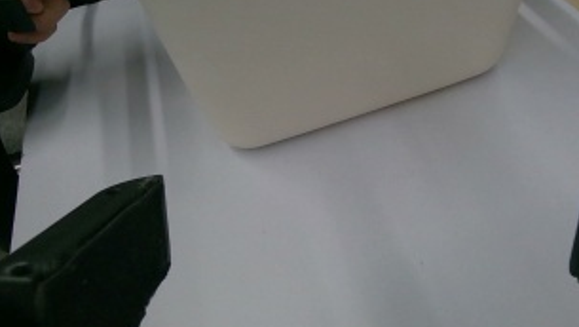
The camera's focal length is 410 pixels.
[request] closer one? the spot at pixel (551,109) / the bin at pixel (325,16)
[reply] The bin at pixel (325,16).
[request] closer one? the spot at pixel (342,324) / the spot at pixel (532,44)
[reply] The spot at pixel (342,324).
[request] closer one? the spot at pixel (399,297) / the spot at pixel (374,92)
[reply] The spot at pixel (399,297).
